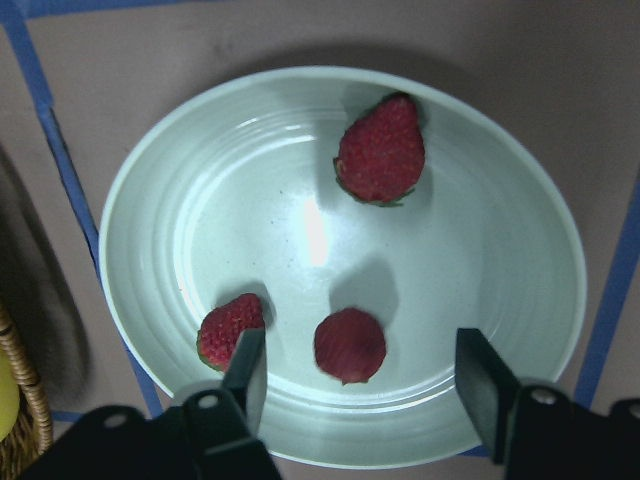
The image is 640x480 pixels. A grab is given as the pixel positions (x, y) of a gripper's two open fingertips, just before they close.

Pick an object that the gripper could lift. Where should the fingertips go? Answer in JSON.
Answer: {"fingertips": [[299, 358], [401, 328]]}

